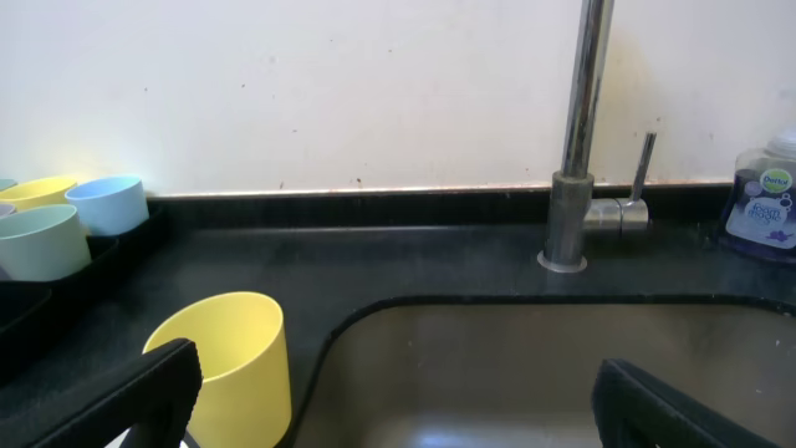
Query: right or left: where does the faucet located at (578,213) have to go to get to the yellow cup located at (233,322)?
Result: Left.
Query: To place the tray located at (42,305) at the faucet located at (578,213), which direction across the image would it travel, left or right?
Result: Right.
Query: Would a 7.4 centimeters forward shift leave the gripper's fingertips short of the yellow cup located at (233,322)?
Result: Yep.
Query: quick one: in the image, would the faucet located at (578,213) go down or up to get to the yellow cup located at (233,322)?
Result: Down.
